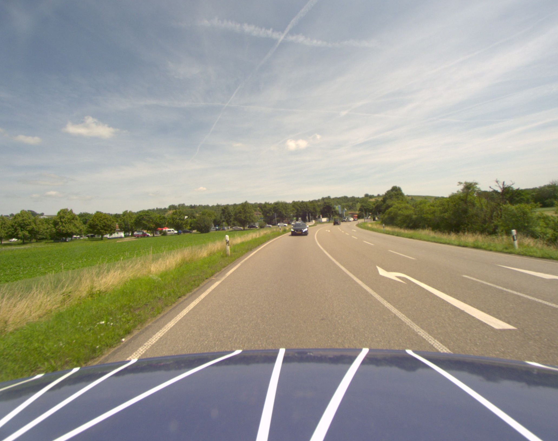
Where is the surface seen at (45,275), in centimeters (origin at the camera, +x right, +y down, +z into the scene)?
(-1606, 380, 1713)

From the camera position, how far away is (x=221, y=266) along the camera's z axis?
9138 millimetres

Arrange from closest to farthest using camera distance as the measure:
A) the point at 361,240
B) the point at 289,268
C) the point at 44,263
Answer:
1. the point at 289,268
2. the point at 361,240
3. the point at 44,263

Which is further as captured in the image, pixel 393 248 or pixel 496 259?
pixel 393 248

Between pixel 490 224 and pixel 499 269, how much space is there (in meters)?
19.1

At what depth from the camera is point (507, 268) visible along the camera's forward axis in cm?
771

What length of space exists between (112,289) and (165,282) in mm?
1329

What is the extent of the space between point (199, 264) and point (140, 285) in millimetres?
3915

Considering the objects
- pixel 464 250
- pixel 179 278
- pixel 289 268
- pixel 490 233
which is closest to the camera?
pixel 179 278

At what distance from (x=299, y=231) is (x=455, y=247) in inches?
626

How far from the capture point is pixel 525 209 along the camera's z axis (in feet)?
54.1

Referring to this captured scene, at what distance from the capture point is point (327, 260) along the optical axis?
1045cm

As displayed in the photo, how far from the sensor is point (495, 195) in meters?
22.7

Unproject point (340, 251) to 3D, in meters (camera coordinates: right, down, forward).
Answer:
(3.41, 1.69, 13.47)

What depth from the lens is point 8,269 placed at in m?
21.5

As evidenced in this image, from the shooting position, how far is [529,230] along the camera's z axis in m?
17.0

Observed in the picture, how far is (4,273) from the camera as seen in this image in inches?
784

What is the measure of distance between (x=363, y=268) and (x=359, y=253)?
3914 millimetres

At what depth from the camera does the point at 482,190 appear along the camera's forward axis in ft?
90.2

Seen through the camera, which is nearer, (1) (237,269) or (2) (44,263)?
(1) (237,269)

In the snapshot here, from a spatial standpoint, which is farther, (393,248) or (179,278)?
(393,248)

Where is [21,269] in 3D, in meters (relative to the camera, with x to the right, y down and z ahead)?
(-21.77, 4.17, 21.10)

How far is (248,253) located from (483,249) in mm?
11641
